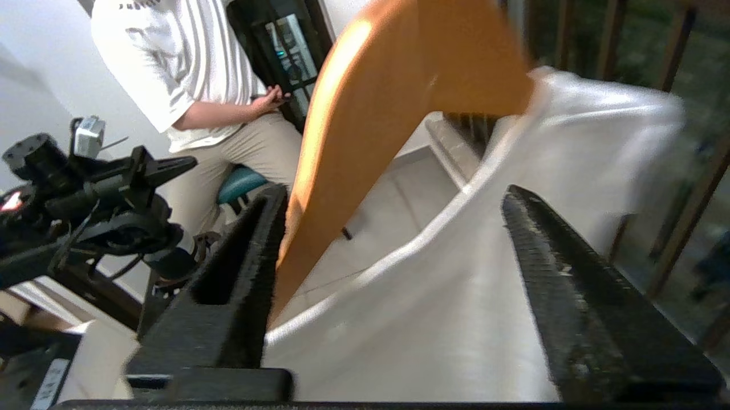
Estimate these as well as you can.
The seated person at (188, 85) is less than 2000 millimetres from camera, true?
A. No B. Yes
B
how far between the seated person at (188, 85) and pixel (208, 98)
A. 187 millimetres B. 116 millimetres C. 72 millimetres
C
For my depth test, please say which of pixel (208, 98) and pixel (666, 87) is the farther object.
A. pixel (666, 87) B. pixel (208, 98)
B
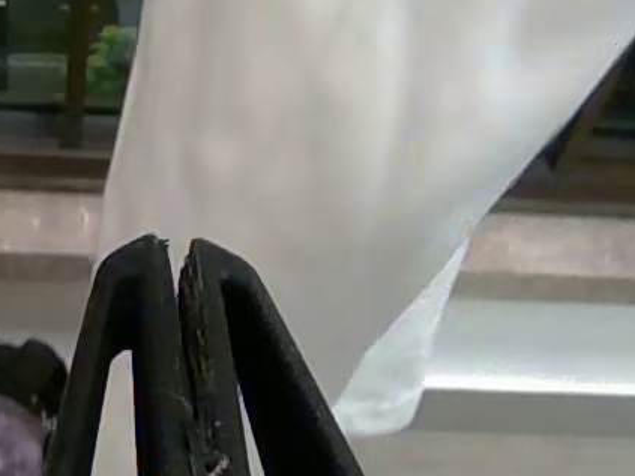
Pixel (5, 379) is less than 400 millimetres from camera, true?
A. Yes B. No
B
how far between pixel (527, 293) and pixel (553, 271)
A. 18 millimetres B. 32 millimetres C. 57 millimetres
B
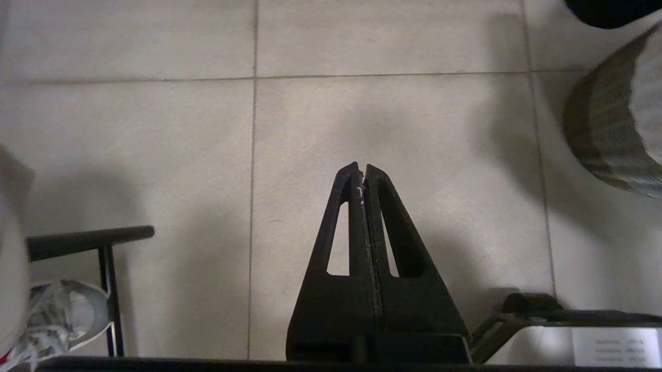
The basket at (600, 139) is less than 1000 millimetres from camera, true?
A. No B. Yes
B
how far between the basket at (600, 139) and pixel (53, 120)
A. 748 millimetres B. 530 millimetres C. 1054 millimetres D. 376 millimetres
C
